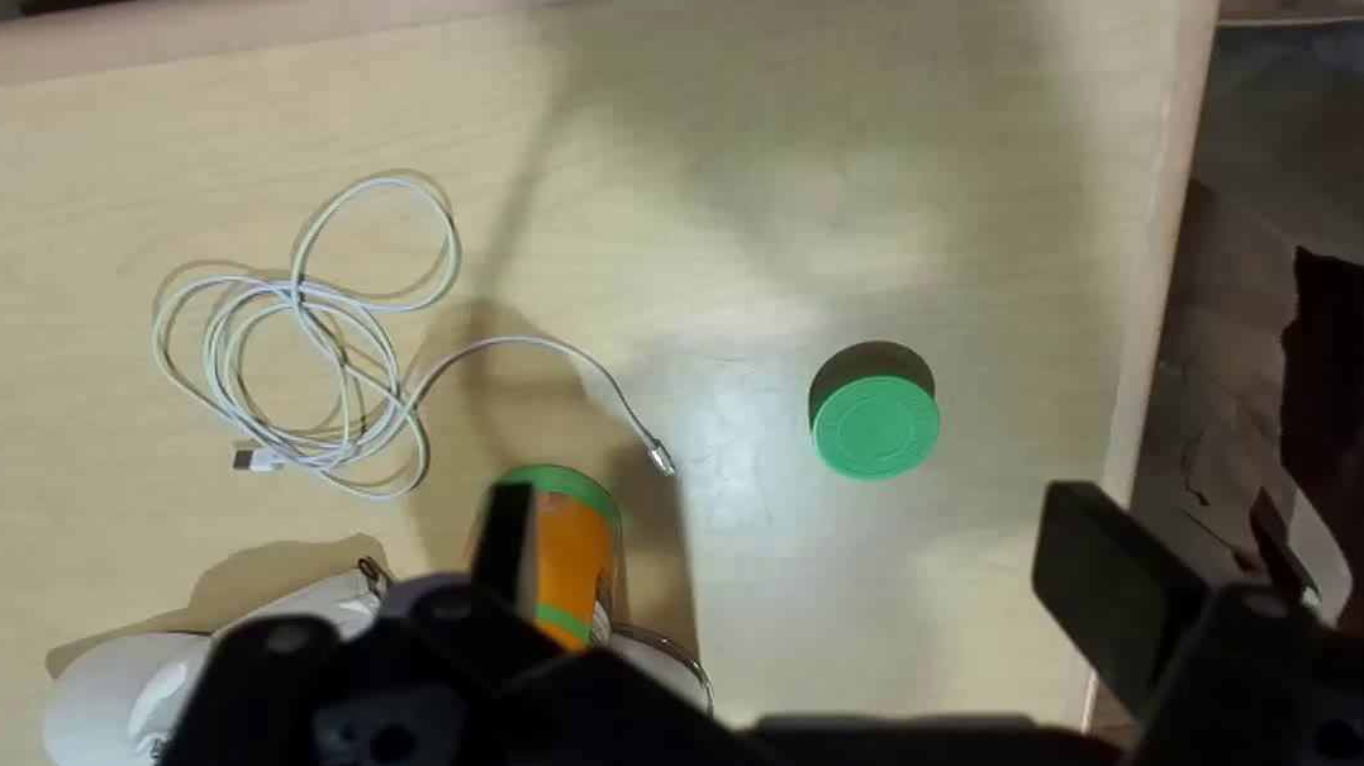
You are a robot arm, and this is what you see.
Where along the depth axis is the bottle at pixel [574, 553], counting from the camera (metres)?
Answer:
roughly 0.503 m
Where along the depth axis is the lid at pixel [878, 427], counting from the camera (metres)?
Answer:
roughly 0.516 m
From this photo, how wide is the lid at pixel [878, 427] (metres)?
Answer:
roughly 0.069 m
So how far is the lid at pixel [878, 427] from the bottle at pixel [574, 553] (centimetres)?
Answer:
roughly 18.2 cm
